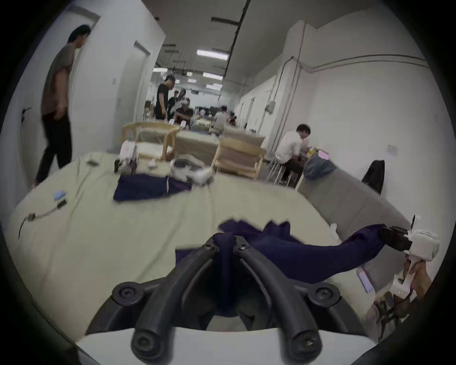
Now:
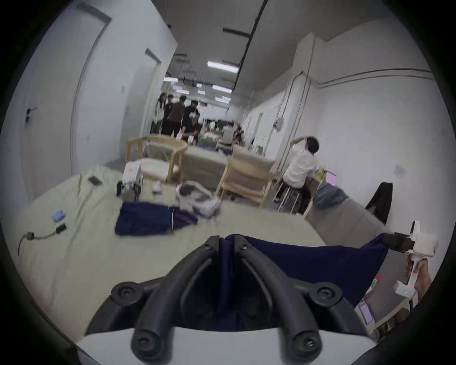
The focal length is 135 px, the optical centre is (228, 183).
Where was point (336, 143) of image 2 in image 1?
[328, 123]
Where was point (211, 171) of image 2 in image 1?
[204, 151]
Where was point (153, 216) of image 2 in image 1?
[150, 182]
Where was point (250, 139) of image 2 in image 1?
[243, 123]
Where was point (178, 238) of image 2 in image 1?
[174, 202]
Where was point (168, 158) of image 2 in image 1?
[162, 141]
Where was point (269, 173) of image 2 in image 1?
[261, 147]
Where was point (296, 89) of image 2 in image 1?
[287, 74]
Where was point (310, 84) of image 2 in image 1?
[301, 68]
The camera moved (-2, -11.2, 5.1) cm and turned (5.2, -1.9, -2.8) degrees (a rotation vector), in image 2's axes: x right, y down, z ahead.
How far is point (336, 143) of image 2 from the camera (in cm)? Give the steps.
Same point in image 1: (328, 123)
Lens distortion: too large to triangulate
Depth ≈ 208.9 cm
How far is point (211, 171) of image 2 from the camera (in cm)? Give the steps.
Same point in image 1: (204, 151)
Lens distortion: small
Corrected for the turn = (204, 151) rotated by (-5.2, 1.9, 2.8) degrees = (210, 163)
Parallax in y = 163 - 171 = -8 px, too small to triangulate
Depth ≈ 198.0 cm
